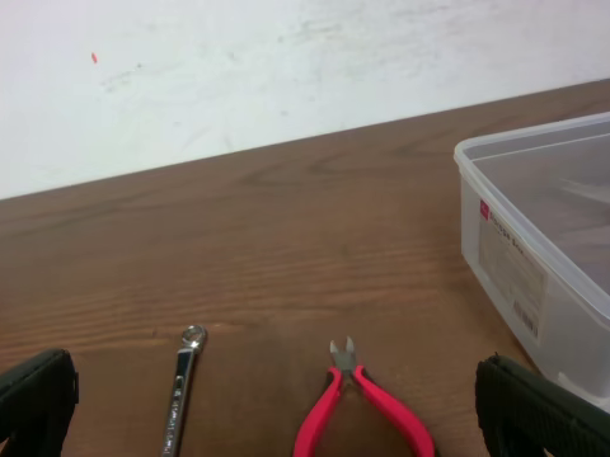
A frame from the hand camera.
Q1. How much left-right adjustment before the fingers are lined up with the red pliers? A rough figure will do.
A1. right by 47 mm

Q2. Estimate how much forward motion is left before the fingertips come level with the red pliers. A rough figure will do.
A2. 139 mm

